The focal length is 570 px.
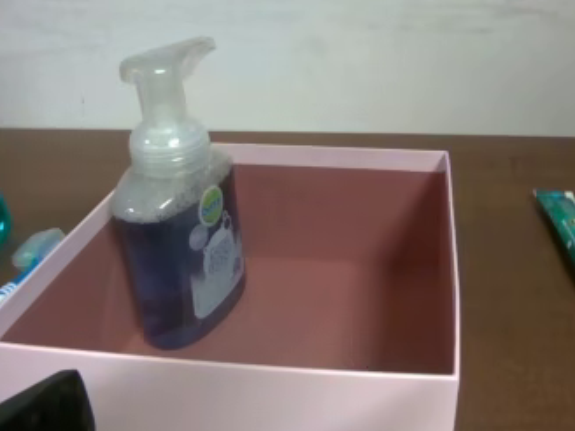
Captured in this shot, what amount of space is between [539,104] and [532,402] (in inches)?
14.79

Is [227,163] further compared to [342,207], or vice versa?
[342,207]

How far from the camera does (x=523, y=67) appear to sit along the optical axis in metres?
0.554

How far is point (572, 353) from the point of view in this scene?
32.3cm

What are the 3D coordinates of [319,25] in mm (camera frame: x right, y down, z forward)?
(34, -193, 571)

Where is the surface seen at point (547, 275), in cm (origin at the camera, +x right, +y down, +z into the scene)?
(18.5, 4.3, 38.6)

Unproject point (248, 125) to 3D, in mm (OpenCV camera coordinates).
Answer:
(-42, -102, 646)

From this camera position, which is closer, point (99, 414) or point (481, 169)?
point (99, 414)

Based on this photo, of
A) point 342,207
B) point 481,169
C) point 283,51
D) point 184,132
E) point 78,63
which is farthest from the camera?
point 78,63

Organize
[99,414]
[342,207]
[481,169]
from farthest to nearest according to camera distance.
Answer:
1. [481,169]
2. [342,207]
3. [99,414]

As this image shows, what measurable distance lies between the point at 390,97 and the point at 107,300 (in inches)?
14.84

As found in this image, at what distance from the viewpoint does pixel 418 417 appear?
0.213 meters

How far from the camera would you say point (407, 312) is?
0.367 m

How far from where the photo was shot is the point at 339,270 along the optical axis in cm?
41.2

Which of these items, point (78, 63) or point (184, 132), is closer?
point (184, 132)

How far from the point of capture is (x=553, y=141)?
1.892 feet

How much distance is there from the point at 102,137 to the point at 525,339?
1.647ft

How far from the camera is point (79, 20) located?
61.5 cm

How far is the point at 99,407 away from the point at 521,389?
215mm

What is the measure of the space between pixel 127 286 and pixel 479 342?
0.710ft

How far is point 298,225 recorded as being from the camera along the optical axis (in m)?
0.408

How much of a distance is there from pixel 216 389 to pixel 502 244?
0.280 meters

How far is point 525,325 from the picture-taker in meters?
0.347
